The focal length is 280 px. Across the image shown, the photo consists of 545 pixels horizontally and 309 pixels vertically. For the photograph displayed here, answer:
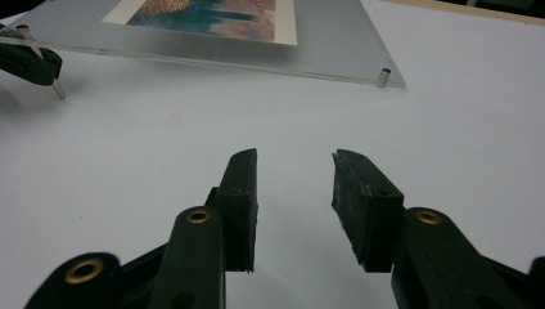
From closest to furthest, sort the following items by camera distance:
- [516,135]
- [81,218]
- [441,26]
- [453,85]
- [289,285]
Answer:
[289,285]
[81,218]
[516,135]
[453,85]
[441,26]

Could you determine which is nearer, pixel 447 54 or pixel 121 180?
pixel 121 180

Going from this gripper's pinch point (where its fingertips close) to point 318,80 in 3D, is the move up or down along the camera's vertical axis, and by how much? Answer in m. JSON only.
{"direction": "up", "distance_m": 0.077}

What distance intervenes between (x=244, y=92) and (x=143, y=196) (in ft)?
0.424

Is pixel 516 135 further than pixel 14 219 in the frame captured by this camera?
Yes

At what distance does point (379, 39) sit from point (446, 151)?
17.2 cm

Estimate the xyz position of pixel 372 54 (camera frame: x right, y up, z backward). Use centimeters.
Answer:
(10.5, 10.4, -29.1)

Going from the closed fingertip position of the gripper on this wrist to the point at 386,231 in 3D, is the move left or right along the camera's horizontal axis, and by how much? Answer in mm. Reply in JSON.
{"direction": "right", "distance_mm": 22}

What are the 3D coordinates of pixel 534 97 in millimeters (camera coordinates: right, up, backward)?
(216, 47, -229)

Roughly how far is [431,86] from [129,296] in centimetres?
27.2

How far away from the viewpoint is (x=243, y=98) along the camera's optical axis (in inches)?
10.00

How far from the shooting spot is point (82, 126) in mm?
241

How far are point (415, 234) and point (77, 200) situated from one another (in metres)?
0.206

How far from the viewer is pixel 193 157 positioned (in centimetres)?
20.8

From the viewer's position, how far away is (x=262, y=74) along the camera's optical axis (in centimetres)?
28.0

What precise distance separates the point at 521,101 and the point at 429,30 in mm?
137

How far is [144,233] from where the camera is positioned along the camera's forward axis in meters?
0.168

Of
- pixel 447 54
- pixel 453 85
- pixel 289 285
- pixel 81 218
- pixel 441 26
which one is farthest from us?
pixel 441 26

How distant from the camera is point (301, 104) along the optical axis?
243 millimetres

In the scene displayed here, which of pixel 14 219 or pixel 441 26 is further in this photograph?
pixel 441 26

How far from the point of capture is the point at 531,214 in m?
0.161

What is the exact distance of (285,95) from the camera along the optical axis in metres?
0.253

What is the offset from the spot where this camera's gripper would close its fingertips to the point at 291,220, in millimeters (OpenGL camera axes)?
(3, -33, -55)

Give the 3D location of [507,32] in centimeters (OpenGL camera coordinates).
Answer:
(25.5, 13.1, -30.1)

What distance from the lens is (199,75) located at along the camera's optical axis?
11.27 inches

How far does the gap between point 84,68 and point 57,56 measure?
62 mm

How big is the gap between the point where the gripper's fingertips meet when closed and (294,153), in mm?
93
